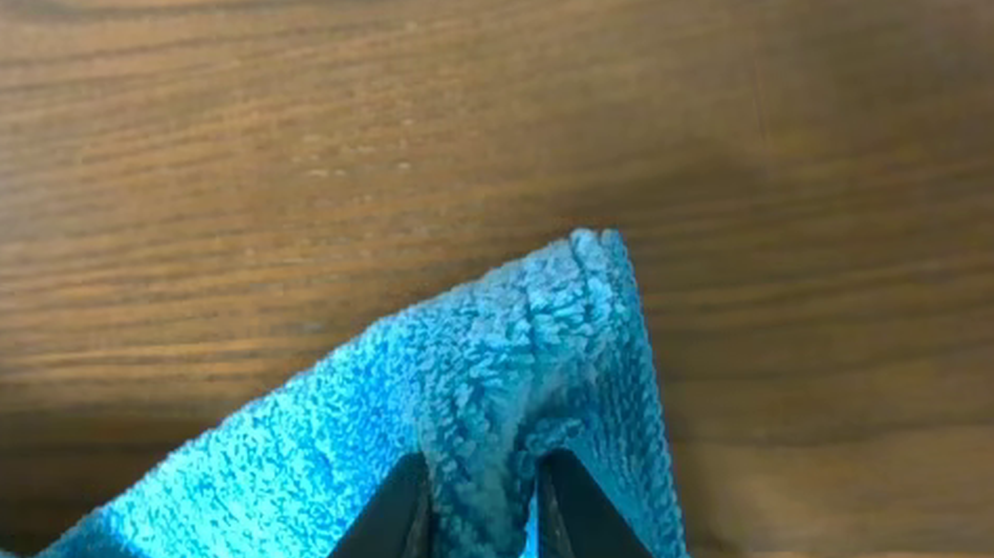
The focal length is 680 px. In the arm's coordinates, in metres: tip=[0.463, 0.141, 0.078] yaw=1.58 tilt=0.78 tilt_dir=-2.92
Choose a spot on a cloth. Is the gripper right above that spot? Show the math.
Cloth: at (221, 554)
Spot straight below the gripper: (476, 505)
Gap right in the image ≈ -0.064 m
Gap up in the image ≈ -0.011 m
Image right, in the arm's axes = (cos(yaw), sin(yaw)) = (cos(1.58), sin(1.58)) = (-0.009, 1.000)
Image up, in the arm's axes = (-sin(yaw), cos(yaw)) = (-1.000, -0.009)
Move = gap right × image right + gap up × image up = -0.064 × (-0.009, 1.000) + (-0.011) × (-1.000, -0.009) = (0.012, -0.064) m
Goal = tip + move = (0.463, 0.141) + (0.012, -0.064) = (0.475, 0.077) m
Length of the move = √(0.012² + (-0.064)²) = 0.065 m
Lined up (within 0.02 m)? 0.065 ≥ 0.02, so no
